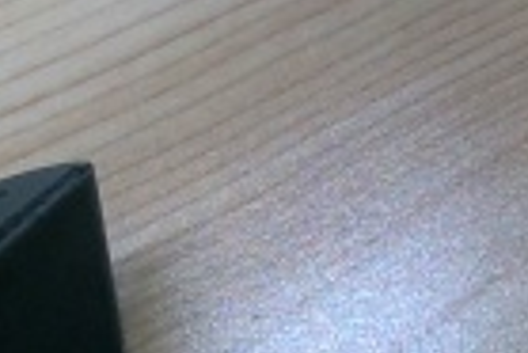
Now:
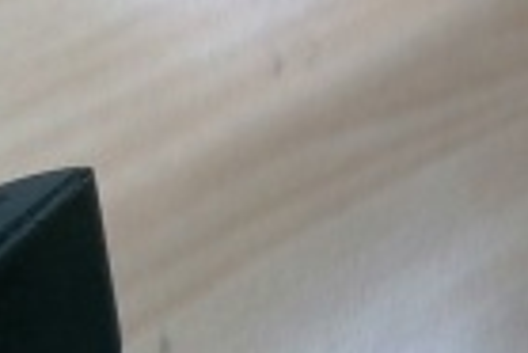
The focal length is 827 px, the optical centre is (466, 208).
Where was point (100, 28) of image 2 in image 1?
out of view
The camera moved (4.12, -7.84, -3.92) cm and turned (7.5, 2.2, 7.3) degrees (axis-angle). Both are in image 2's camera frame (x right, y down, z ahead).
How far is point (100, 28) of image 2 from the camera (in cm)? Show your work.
Same point in image 1: out of view, so can't triangulate
Estimated depth ≈ 22.5 cm
